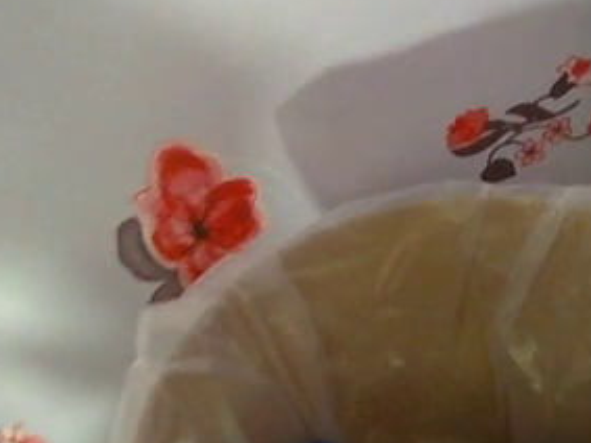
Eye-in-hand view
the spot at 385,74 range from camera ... 45.7 centimeters
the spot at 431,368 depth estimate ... 40.4 centimeters
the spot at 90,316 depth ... 51.1 centimeters
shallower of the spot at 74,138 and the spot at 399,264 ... the spot at 399,264
